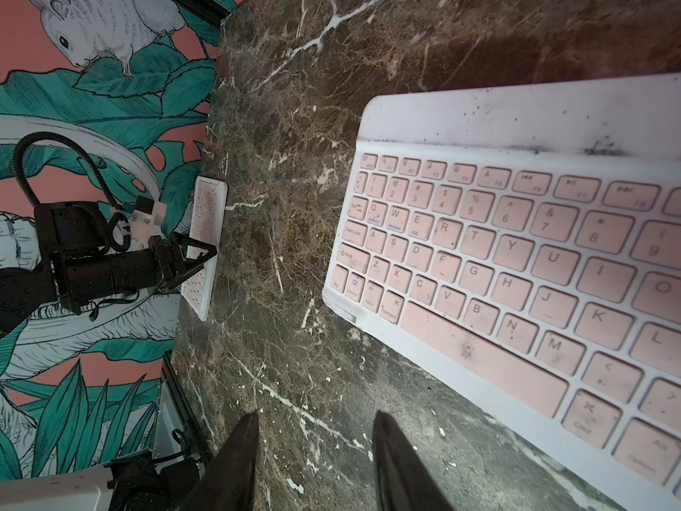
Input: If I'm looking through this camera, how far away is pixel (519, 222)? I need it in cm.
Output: ~14.8 cm
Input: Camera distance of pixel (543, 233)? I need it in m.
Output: ~0.141 m
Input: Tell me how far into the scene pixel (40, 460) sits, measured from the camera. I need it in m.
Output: ~0.539 m
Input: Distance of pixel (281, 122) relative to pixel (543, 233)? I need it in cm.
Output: ~33.1 cm
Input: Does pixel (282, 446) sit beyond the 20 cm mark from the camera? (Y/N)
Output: Y
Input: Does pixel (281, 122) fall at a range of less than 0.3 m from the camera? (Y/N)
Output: N
